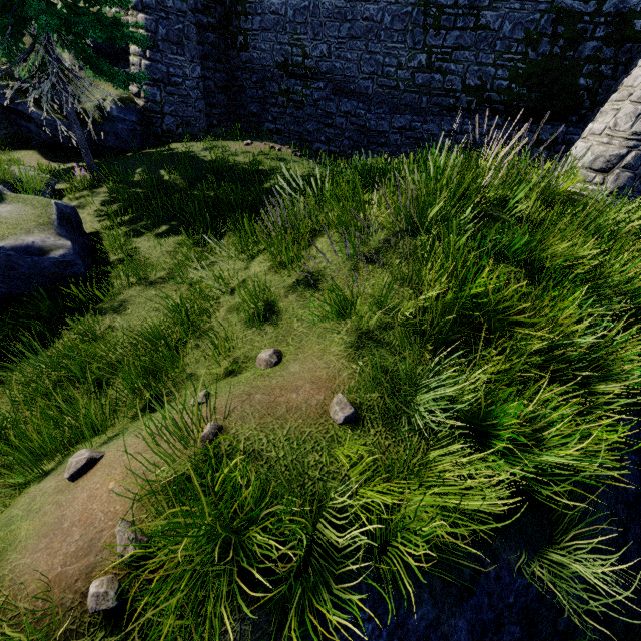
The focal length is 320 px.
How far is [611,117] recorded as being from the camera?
1002cm

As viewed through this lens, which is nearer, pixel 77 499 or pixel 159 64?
pixel 77 499

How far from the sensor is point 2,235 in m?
6.38

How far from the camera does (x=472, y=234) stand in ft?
14.9

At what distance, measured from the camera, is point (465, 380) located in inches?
130

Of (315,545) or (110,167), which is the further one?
(110,167)

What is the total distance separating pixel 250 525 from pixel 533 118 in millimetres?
18058

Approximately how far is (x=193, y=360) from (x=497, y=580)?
4.43 m

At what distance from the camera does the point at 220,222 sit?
8.30 metres

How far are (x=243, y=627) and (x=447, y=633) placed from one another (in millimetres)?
1734

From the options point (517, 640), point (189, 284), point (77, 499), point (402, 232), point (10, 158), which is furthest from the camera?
point (10, 158)

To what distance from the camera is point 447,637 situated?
2.68m

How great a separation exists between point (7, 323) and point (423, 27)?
1819 centimetres

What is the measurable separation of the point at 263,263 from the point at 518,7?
15253 millimetres

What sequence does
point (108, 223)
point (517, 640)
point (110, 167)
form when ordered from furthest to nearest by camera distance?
1. point (110, 167)
2. point (108, 223)
3. point (517, 640)

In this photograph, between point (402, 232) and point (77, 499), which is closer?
point (77, 499)

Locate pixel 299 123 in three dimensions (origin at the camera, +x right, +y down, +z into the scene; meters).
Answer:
(-1.13, -10.86, 17.69)

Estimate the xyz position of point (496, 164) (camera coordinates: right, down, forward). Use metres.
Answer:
(2.81, -2.49, 5.12)

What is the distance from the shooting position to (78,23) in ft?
27.9

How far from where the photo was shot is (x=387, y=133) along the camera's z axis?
16.0 metres

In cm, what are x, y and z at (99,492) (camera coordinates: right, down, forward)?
(-182, 142, 265)

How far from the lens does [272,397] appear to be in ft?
10.7

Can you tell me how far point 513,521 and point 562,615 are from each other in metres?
1.28
